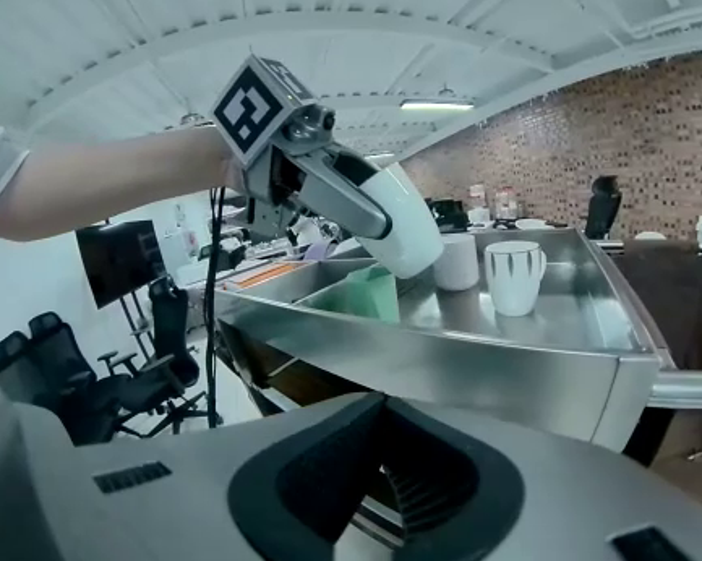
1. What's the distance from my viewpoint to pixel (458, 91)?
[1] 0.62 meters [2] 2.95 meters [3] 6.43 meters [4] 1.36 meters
[2] 2.95 meters
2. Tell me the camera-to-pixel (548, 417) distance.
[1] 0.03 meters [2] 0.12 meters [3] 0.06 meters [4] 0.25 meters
[2] 0.12 meters
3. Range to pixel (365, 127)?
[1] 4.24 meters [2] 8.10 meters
[1] 4.24 meters
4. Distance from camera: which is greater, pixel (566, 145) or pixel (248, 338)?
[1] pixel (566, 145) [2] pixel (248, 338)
[1] pixel (566, 145)
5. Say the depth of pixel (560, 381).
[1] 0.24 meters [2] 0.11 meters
[2] 0.11 meters
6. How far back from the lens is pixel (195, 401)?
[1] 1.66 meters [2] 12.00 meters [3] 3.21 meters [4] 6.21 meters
[1] 1.66 meters
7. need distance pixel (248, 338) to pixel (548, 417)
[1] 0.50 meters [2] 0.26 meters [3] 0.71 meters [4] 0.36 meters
[3] 0.71 meters
